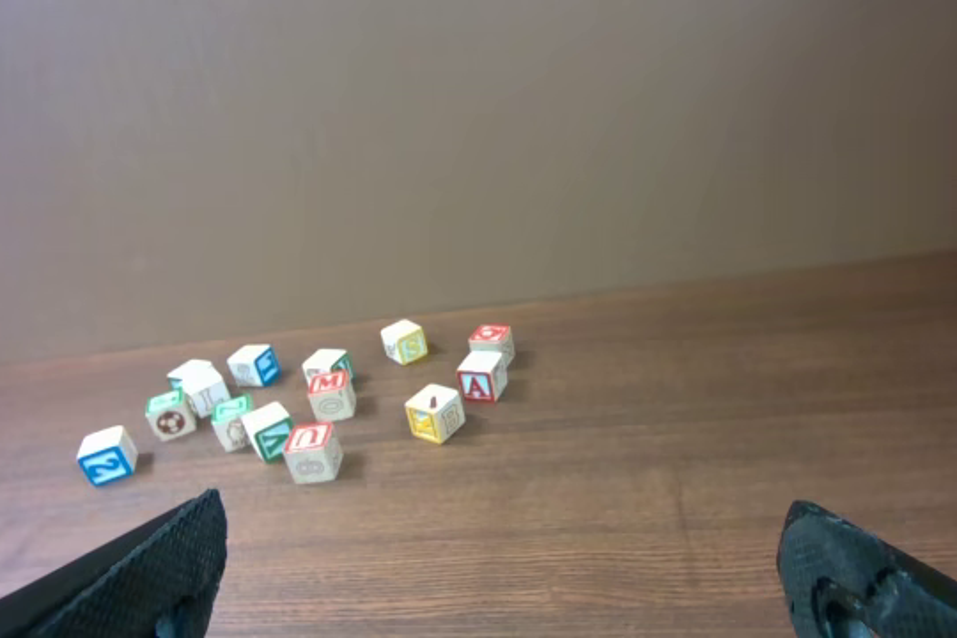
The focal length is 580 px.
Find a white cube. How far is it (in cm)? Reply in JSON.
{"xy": [328, 389], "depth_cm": 46.6}
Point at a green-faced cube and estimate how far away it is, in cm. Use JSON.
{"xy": [266, 422], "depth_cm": 43.1}
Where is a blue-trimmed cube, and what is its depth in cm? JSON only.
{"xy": [105, 458], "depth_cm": 43.8}
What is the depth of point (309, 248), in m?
0.622
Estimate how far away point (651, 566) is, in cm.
30.1
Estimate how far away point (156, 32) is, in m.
0.534
